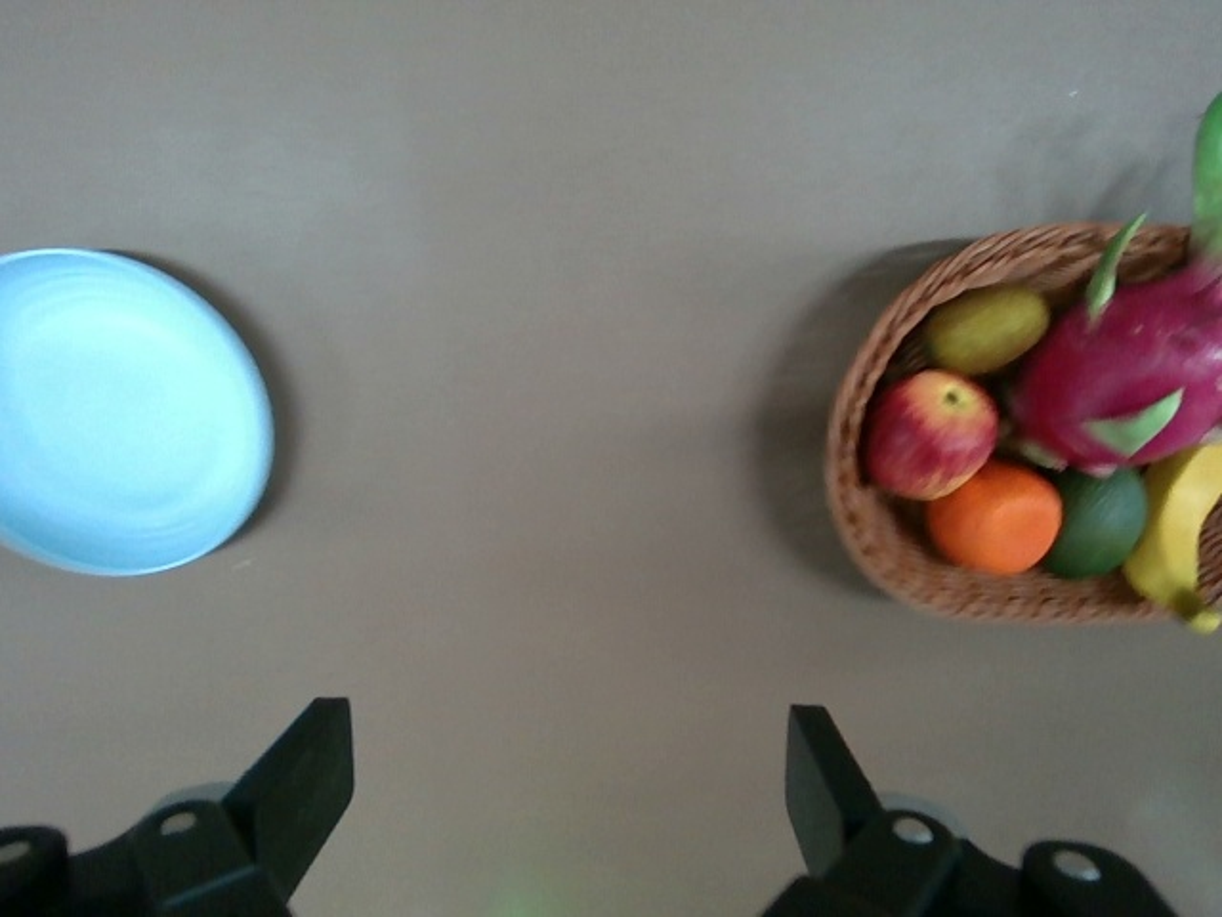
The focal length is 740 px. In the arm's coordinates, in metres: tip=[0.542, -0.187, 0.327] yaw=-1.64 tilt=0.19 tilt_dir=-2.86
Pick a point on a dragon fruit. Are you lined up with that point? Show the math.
Dragon fruit: at (1117, 390)
Where the gripper would land: (565, 428)
Offset right in the picture ~ 0.293 m
Offset up in the picture ~ 0.033 m
Picture right, in the arm's axes = (cos(yaw), sin(yaw)) = (cos(-1.64), sin(-1.64)) = (-0.069, -0.998)
Picture up, in the arm's axes = (-sin(yaw), cos(yaw)) = (0.998, -0.069)
Move = offset right * picture right + offset up * picture up = 0.293 * (-0.069, -0.998) + 0.033 * (0.998, -0.069) = (0.013, -0.295) m
Target = tip + move = (0.542, -0.187) + (0.013, -0.295) = (0.555, -0.482) m
Length of the move = sqrt(0.013**2 + (-0.295)**2) = 0.295 m
Lined up (within 0.02 m)? 0.295 >= 0.02, so no
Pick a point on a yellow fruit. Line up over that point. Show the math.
Yellow fruit: at (986, 325)
Where the gripper would land: (565, 428)
Offset right in the picture ~ 0.237 m
Offset up in the picture ~ 0.066 m
Picture right, in the arm's axes = (cos(yaw), sin(yaw)) = (cos(-1.64), sin(-1.64)) = (-0.069, -0.998)
Picture up, in the arm's axes = (-sin(yaw), cos(yaw)) = (0.998, -0.069)
Move = offset right * picture right + offset up * picture up = 0.237 * (-0.069, -0.998) + 0.066 * (0.998, -0.069) = (0.050, -0.241) m
Target = tip + move = (0.542, -0.187) + (0.050, -0.241) = (0.592, -0.428) m
Length of the move = sqrt(0.050**2 + (-0.241)**2) = 0.246 m
Lined up before moving (within 0.02 m)? 0.246 >= 0.02, so no
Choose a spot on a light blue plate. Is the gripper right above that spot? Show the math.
Light blue plate: at (134, 396)
Where the gripper would land: (565, 428)
Offset right in the picture ~ -0.262 m
Offset up in the picture ~ 0.032 m
Picture right, in the arm's axes = (cos(yaw), sin(yaw)) = (cos(-1.64), sin(-1.64)) = (-0.069, -0.998)
Picture up, in the arm's axes = (-sin(yaw), cos(yaw)) = (0.998, -0.069)
Move = offset right * picture right + offset up * picture up = -0.262 * (-0.069, -0.998) + 0.032 * (0.998, -0.069) = (0.050, 0.259) m
Target = tip + move = (0.542, -0.187) + (0.050, 0.259) = (0.592, 0.072) m
Length of the move = sqrt(0.050**2 + 0.259**2) = 0.264 m
Lined up (within 0.02 m)? 0.264 >= 0.02, so no
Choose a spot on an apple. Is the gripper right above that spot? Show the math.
Apple: at (930, 425)
Where the gripper would land: (565, 428)
Offset right in the picture ~ 0.205 m
Offset up in the picture ~ 0.012 m
Picture right, in the arm's axes = (cos(yaw), sin(yaw)) = (cos(-1.64), sin(-1.64)) = (-0.069, -0.998)
Picture up, in the arm's axes = (-sin(yaw), cos(yaw)) = (0.998, -0.069)
Move = offset right * picture right + offset up * picture up = 0.205 * (-0.069, -0.998) + 0.012 * (0.998, -0.069) = (-0.002, -0.205) m
Target = tip + move = (0.542, -0.187) + (-0.002, -0.205) = (0.540, -0.392) m
Length of the move = sqrt((-0.002)**2 + (-0.205)**2) = 0.205 m
Lined up (within 0.02 m)? 0.205 >= 0.02, so no
